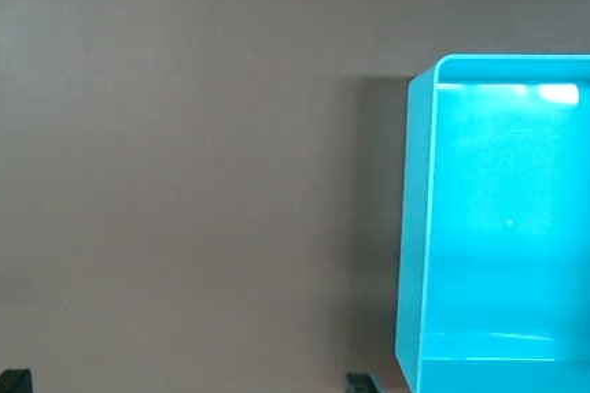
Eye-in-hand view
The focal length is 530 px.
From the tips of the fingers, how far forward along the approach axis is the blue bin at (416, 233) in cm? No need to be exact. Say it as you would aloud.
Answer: Thirty-two centimetres.
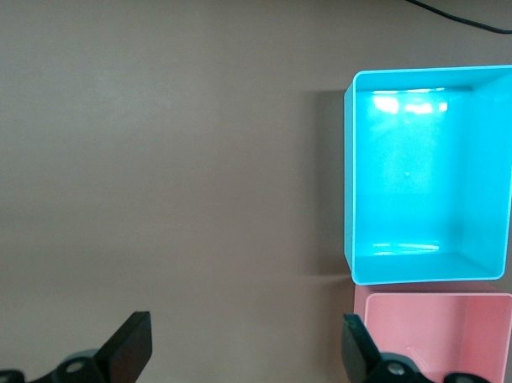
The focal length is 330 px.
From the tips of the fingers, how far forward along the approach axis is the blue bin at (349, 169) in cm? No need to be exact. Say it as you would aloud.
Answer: Thirty-six centimetres.
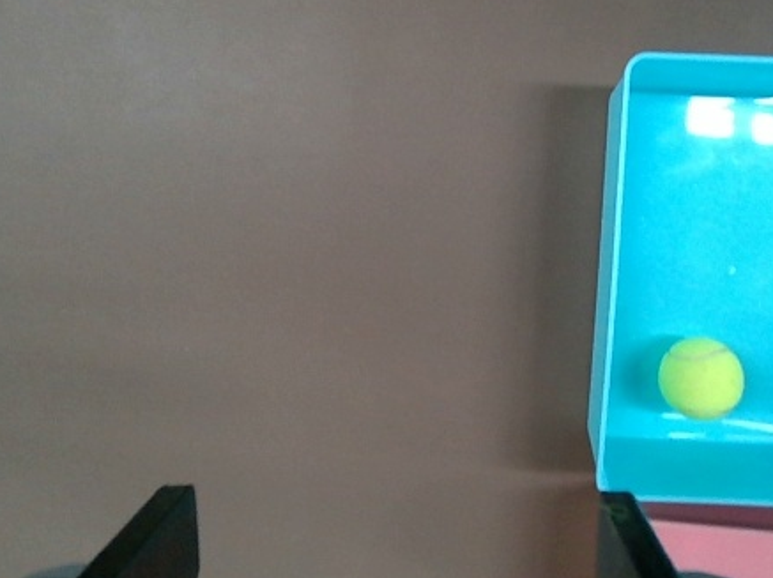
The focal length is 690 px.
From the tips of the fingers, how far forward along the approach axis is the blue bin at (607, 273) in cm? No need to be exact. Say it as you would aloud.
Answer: Thirty-five centimetres.
